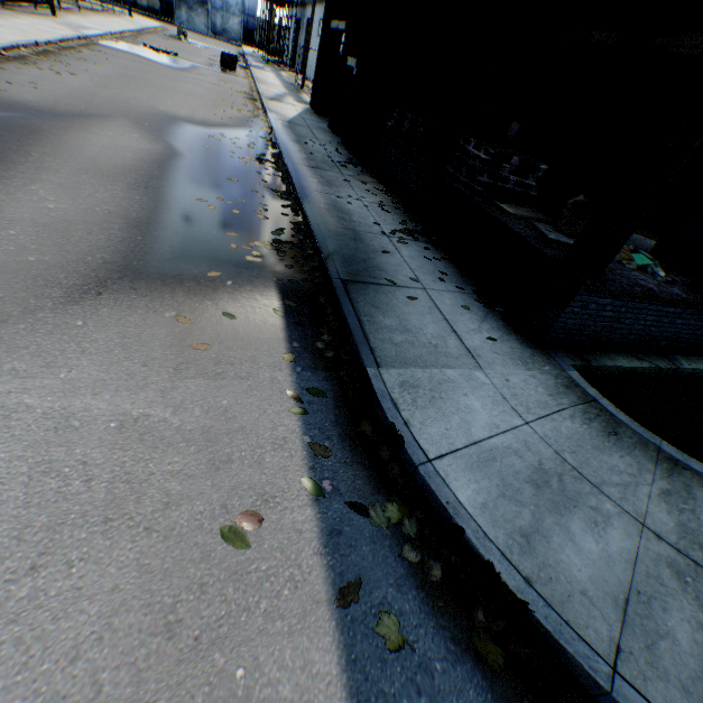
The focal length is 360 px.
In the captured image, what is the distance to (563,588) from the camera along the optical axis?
2433mm

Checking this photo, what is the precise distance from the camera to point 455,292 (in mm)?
5646

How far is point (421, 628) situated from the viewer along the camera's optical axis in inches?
87.3

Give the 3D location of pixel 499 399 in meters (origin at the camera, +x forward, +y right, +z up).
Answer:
(3.84, 1.59, -0.52)

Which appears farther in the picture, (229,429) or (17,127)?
(17,127)

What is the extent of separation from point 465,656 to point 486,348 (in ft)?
10.6

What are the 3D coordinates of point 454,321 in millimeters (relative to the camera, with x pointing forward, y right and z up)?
(4910, 1415, 417)

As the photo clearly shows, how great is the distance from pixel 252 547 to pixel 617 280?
18.1ft

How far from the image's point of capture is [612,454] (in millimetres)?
3626

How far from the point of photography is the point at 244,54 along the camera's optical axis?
117ft

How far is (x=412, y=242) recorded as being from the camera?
685cm

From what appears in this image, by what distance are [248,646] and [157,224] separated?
5.27m

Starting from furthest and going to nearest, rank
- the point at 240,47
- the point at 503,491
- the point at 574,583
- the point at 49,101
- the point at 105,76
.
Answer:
1. the point at 240,47
2. the point at 105,76
3. the point at 49,101
4. the point at 503,491
5. the point at 574,583

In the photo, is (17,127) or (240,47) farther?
(240,47)

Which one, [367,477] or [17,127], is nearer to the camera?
[367,477]

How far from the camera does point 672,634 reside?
2.38m

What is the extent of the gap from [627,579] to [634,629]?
35 centimetres

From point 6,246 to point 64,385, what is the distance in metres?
2.38

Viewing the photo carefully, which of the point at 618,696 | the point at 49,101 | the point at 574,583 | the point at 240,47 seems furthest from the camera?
the point at 240,47

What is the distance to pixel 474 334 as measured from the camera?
4772 millimetres

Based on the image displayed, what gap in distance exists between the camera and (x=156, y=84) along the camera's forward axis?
13202 mm

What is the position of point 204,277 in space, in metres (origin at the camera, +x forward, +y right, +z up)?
(4.52, -1.84, 0.93)

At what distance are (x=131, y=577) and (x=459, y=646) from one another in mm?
1981
